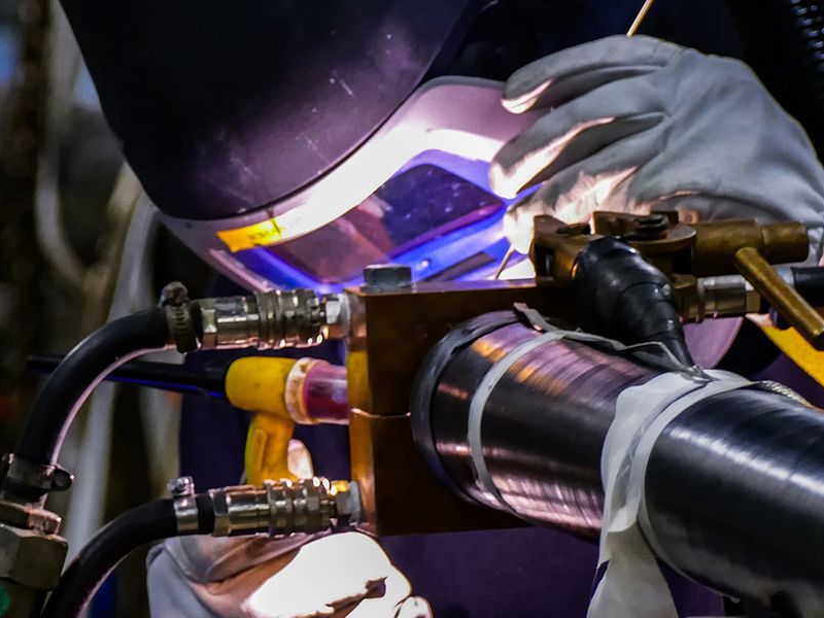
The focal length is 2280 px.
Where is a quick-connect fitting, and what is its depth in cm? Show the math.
Location: (281, 508)
Opposite edges: (177, 516), (358, 502)
Span in pixels = √((358 - 177)² + (516 - 502)²) = 182 px
Actual span ≈ 9.0 cm
Distance from the camera = focal length · actual span / span in pixels = 2280 · 9.0 / 182 = 112.7 cm
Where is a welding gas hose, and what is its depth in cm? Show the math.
Location: (80, 387)
Opposite edges: (4, 491), (151, 309)
Span in pixels = √((151 - 4)² + (491 - 309)²) = 234 px
Actual span ≈ 11.4 cm
Distance from the camera = focal length · actual span / span in pixels = 2280 · 11.4 / 234 = 111.1 cm
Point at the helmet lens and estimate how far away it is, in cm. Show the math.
Location: (395, 233)
Opposite edges: (246, 266), (504, 210)
Span in pixels = √((504 - 246)² + (266 - 210)²) = 264 px
Actual span ≈ 15.7 cm
Distance from the camera = focal length · actual span / span in pixels = 2280 · 15.7 / 264 = 135.6 cm
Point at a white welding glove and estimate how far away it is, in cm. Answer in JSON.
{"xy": [658, 142], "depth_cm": 128.0}
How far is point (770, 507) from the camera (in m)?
0.81
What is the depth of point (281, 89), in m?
1.24
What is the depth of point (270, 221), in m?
1.31
